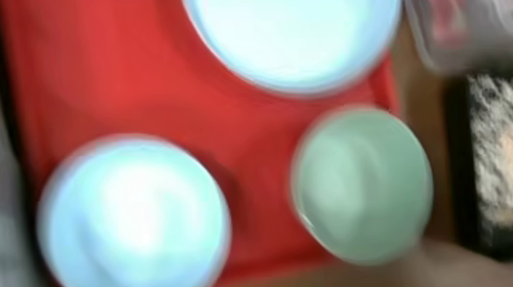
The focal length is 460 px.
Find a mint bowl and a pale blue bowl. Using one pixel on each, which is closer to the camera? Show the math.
Mint bowl: at (362, 185), depth ≈ 39.0 cm
Pale blue bowl: at (134, 225), depth ≈ 33.8 cm
Depths: 33.8 < 39.0
Answer: pale blue bowl
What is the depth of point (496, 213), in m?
0.444
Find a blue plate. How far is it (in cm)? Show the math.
Pixel: (291, 2)
Edge pixels: (188, 13), (399, 13)
Apparent span = 399 - 188 = 211 px
True span ≈ 17.9 cm
Distance from the camera = focal length * true span / apparent span = 460 * 17.9 / 211 = 39.0 cm
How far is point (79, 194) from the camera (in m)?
0.310
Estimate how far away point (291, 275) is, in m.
0.385
